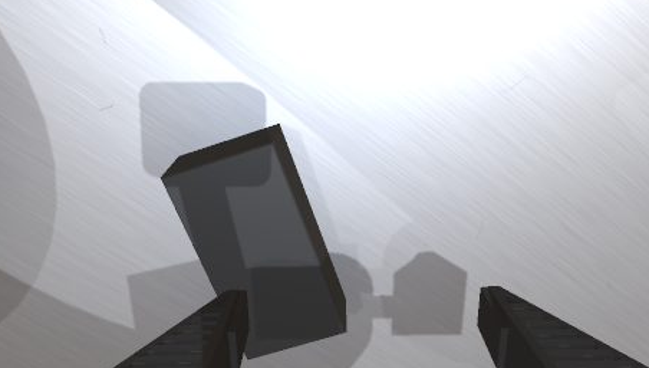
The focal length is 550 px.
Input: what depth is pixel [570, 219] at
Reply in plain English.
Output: Roughly 21.8 cm.
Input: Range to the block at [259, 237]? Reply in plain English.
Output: Somewhere near 19.6 cm.
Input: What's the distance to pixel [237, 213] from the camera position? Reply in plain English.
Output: Pixel [237, 213] sits about 19.2 cm away.
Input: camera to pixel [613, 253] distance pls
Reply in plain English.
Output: About 22.3 cm from the camera.
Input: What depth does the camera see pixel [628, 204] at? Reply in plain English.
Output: Roughly 21.6 cm from the viewpoint.
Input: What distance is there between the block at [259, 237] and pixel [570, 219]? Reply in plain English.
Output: I get 12.5 cm.
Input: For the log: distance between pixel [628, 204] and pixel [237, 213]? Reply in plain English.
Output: They're about 15.4 cm apart.
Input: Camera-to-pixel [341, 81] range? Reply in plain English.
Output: That's 20.0 cm.
